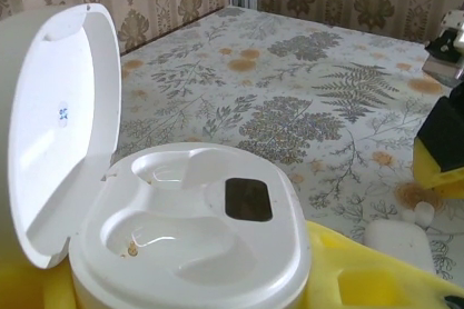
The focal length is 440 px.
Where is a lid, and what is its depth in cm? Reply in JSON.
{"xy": [38, 111], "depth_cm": 9.2}
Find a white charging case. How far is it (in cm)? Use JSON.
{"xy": [184, 239], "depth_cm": 7.4}
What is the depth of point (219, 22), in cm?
78.5
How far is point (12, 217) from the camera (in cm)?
6.1
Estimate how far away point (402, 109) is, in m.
0.502
